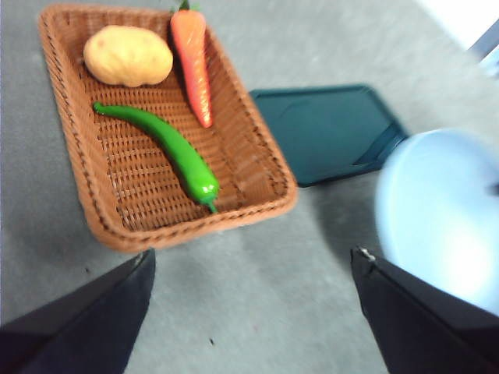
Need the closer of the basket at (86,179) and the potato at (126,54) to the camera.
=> Should be the basket.
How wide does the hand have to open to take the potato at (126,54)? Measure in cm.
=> Just about 6.3 cm.
